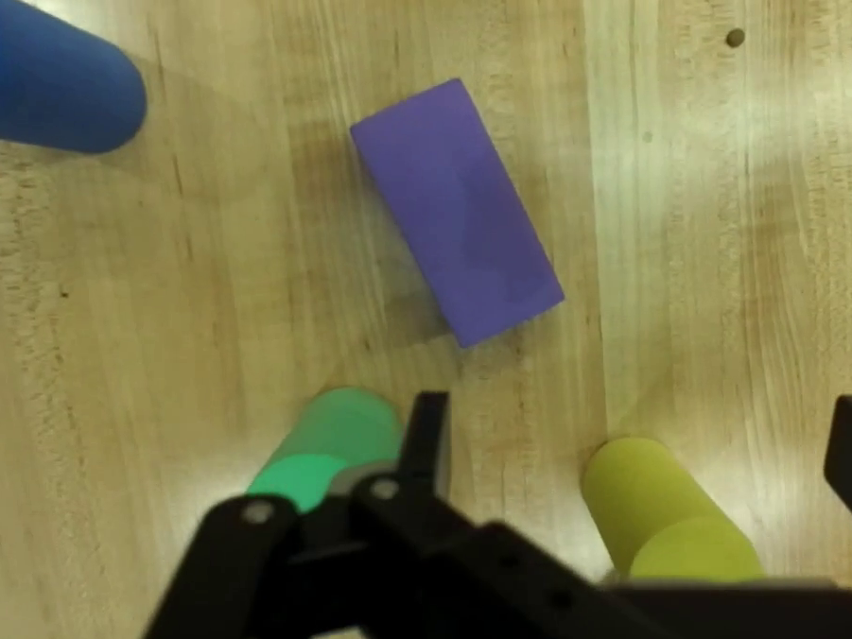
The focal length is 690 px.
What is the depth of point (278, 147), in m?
0.246
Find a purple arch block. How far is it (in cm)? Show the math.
Pixel: (457, 214)
Endpoints: (403, 100), (512, 327)
Size in the image = √((512 - 403)² + (327 - 100)²) = 252 px
True size ≈ 7.6 cm
Distance from the camera = focal length × true size / size in the image = 690 × 7.6 / 252 = 20.8 cm
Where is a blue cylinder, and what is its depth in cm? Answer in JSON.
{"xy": [60, 84], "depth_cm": 19.2}
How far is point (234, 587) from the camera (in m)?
0.090
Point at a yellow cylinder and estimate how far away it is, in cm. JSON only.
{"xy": [654, 506], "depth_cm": 20.8}
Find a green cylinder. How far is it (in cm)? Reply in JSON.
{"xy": [343, 430], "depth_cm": 20.8}
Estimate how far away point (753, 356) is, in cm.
26.7
